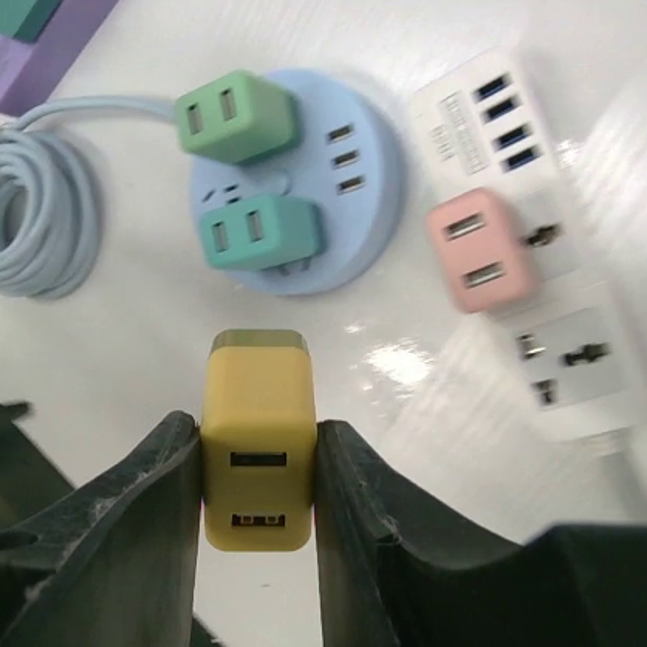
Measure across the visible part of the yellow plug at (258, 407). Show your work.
Physical size ≈ 5.4 cm
Opposite edges: (258, 330), (258, 551)
Size in pixels = 551 - 330 = 221 px
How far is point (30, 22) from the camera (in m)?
0.353
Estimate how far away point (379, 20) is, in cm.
28.8
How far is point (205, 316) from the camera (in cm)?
36.0
